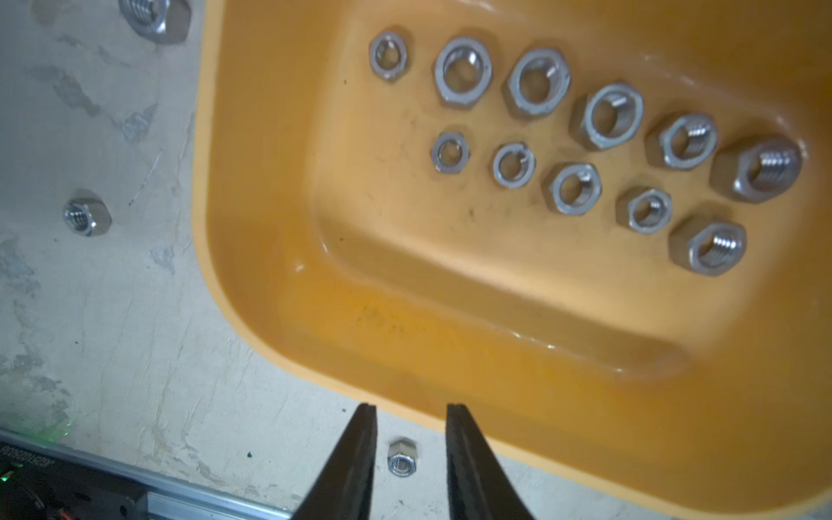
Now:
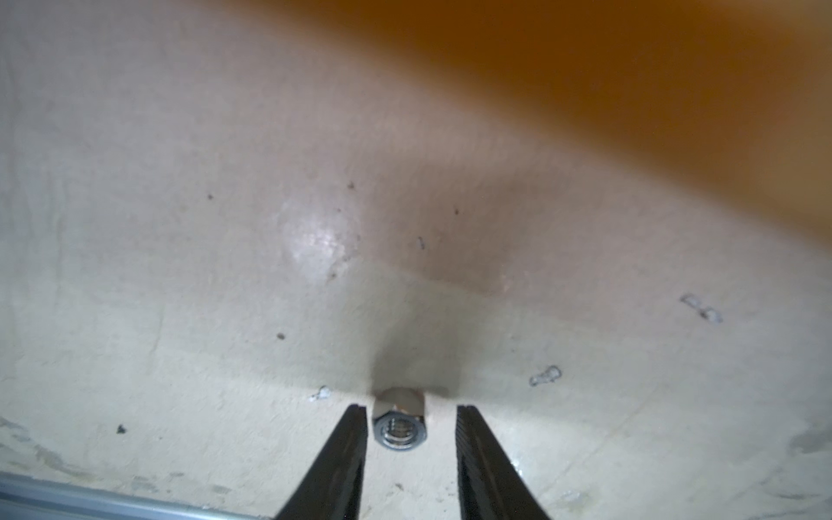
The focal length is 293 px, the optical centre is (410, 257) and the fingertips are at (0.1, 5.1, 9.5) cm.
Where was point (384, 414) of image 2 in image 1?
[393, 455]
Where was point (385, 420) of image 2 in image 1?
[394, 458]
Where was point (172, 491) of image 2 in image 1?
[267, 496]
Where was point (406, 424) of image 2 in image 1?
[406, 462]
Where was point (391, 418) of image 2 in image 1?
[397, 458]
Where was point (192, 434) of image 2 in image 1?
[287, 461]
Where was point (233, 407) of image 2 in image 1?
[313, 446]
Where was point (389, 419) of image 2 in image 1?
[396, 458]
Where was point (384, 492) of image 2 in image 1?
[392, 506]
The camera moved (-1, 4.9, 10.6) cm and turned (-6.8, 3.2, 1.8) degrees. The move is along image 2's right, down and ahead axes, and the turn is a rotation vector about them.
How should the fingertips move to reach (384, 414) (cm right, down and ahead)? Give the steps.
Match in image 1: (393, 455)
Lens distortion: small
Corrected for the turn = (393, 455) rotated by (6.8, -3.2, -1.8) degrees = (384, 409)
Parallax in y = 409 − 414 = -5 px, too small to triangulate
Depth by eye ≈ 9.9 cm
Right of the camera ≈ -0.9 cm
Down from the camera ≈ 4.9 cm
Offset = (right, down, depth) − fingertips = (-0.9, 4.9, 9.9) − (0.1, 5.1, 9.5) = (-1.0, -0.2, 0.4) cm
Between the fingers? yes
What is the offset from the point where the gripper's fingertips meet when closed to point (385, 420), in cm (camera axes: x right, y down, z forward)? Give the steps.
Match in image 1: (394, 458)
Lens distortion: small
Corrected for the turn = (394, 458) rotated by (6.8, -3.2, -1.8) degrees = (385, 412)
Parallax in y = 412 − 420 = -8 px, too small to triangulate
Depth by eye ≈ 9.8 cm
Right of the camera ≈ -0.9 cm
Down from the camera ≈ 5.1 cm
Offset = (right, down, depth) − fingertips = (-0.9, 5.1, 9.8) − (0.1, 5.1, 9.5) = (-1.0, 0.0, 0.3) cm
Between the fingers? yes
